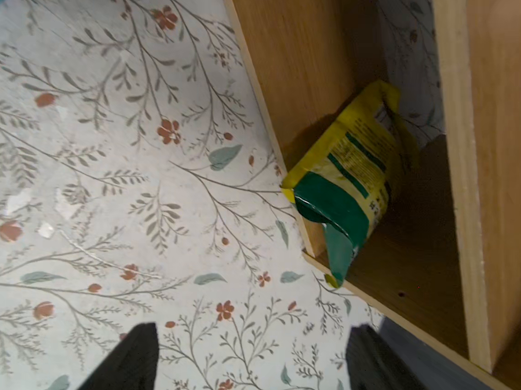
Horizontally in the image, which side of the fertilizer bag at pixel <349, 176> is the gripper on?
Left
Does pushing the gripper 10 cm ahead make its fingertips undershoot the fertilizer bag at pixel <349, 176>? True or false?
True
